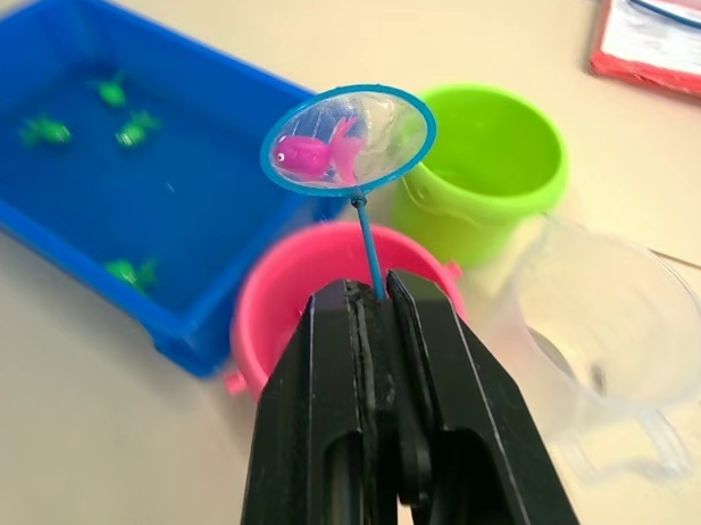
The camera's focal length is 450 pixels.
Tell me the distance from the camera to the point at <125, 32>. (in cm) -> 37.7 cm
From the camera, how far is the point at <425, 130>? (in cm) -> 18.7 cm
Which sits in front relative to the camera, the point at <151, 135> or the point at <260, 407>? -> The point at <260, 407>
